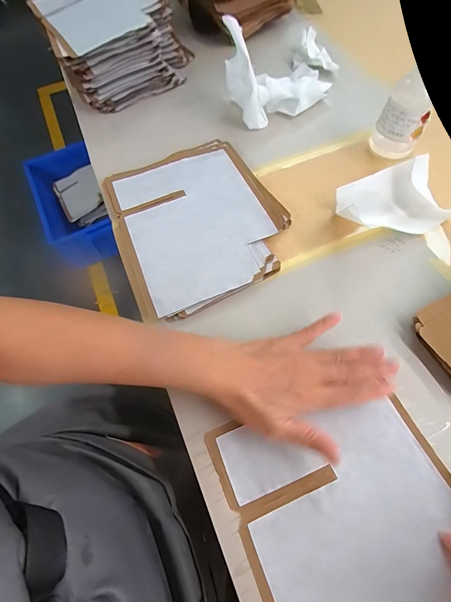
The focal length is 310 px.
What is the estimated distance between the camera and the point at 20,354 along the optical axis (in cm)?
23.5

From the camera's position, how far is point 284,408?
0.28m

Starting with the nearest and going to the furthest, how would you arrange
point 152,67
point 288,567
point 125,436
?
1. point 288,567
2. point 125,436
3. point 152,67

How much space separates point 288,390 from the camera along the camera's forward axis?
0.921ft

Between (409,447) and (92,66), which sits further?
(92,66)

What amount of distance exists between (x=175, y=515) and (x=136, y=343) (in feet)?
0.60

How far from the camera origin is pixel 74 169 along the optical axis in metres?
1.31

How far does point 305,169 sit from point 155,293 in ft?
0.99

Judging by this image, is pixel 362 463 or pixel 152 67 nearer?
pixel 362 463

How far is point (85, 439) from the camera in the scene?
1.162 ft

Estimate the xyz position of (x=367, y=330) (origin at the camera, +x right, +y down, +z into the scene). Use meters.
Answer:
(0.165, 0.034, 0.357)

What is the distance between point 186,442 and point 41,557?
0.14 meters

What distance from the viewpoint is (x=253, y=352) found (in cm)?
29.3

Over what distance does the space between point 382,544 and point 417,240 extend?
335 mm

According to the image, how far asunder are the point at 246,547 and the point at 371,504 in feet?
0.38

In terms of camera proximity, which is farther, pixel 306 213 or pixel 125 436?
pixel 306 213

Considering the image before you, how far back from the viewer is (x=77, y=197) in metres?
1.34

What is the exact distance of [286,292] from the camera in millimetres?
378

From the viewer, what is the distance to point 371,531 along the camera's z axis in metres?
0.27

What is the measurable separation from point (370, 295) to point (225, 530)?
0.959 feet

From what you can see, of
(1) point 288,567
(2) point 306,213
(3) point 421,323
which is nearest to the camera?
(1) point 288,567

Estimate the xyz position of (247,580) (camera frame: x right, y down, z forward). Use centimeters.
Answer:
(1.8, 23.0, 25.3)

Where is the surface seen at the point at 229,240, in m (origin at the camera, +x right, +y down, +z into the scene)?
(0.006, -0.079, 0.396)
